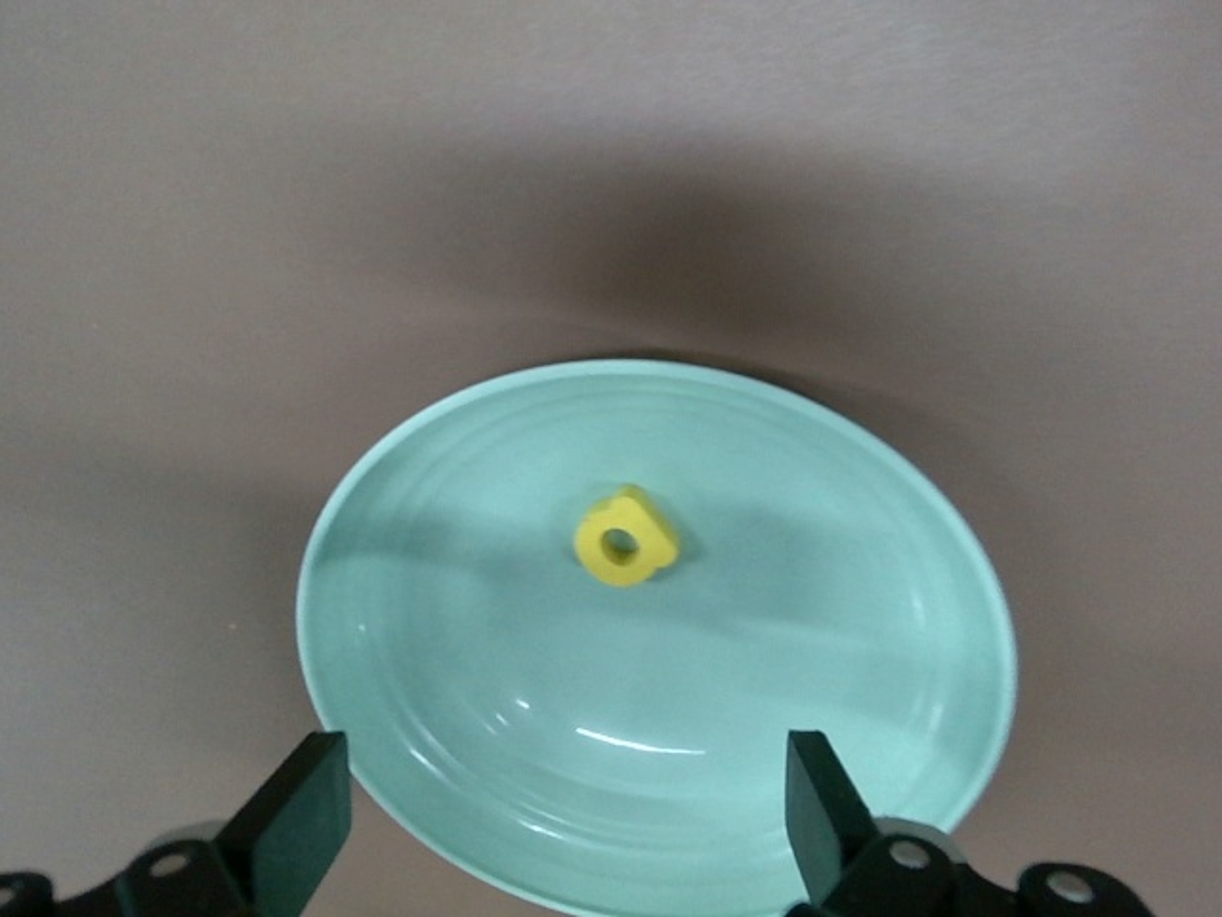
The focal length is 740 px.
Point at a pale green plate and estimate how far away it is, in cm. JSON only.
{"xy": [440, 669], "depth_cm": 23.6}
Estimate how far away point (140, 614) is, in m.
0.254
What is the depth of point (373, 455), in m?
0.182
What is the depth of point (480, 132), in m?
0.174
